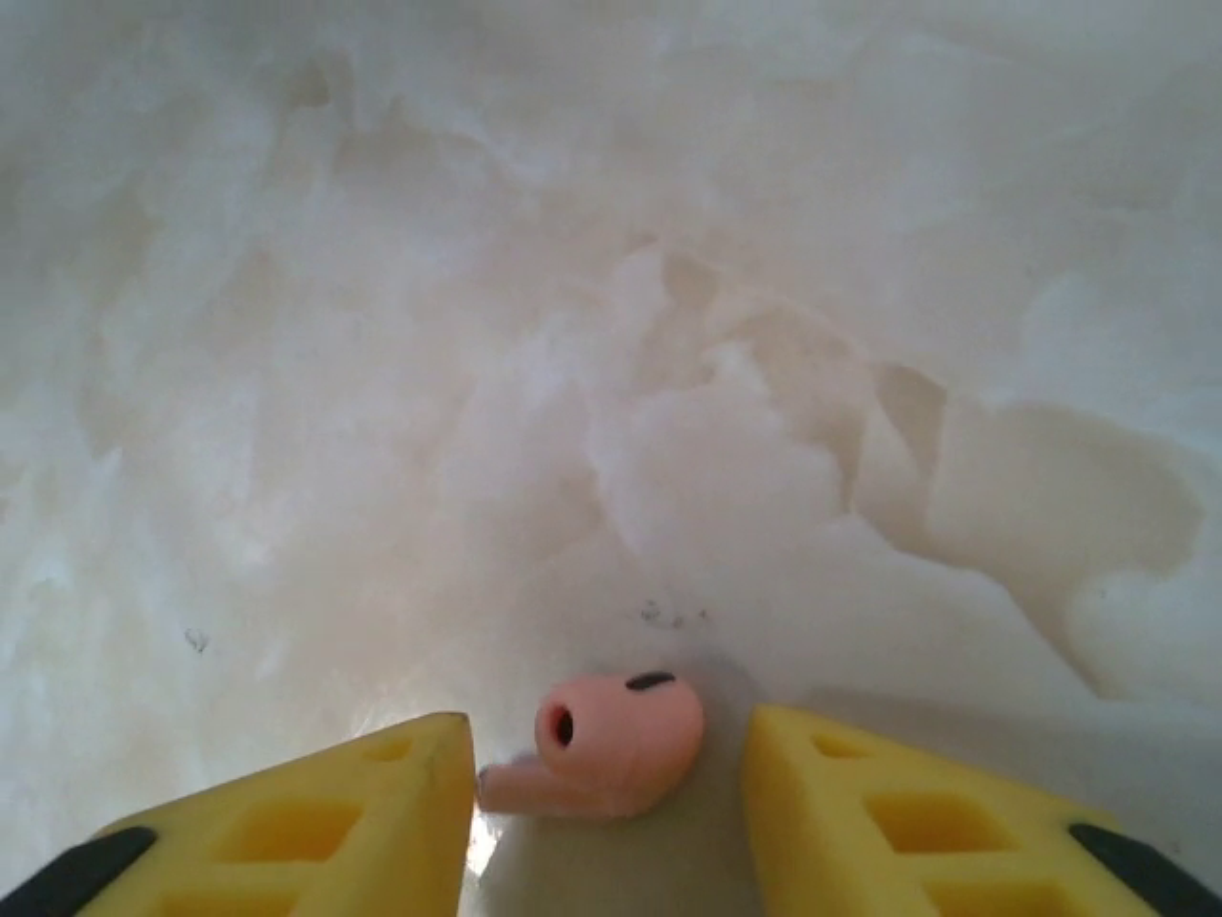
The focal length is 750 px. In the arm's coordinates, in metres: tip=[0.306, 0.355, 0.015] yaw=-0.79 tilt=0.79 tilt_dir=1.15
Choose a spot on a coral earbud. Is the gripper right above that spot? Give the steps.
Coral earbud: at (617, 740)
Where the gripper would land: (616, 750)
Gap right in the image ≈ 0.002 m
Gap up in the image ≈ 0.002 m
Image right, in the arm's axes = (cos(yaw), sin(yaw)) = (cos(-0.79), sin(-0.79)) = (0.704, -0.710)
Image up, in the arm's axes = (-sin(yaw), cos(yaw)) = (0.710, 0.704)
Move = gap right × image right + gap up × image up = 0.002 × (0.704, -0.710) + 0.002 × (0.710, 0.704) = (0.003, 0.000) m
New position = tip + move = (0.306, 0.355) + (0.003, 0.000) = (0.309, 0.355) m
Distance to move = √(0.003² + 0.000²) = 0.003 m
Lined up (within 0.02 m)? 0.003 < 0.02, so yes
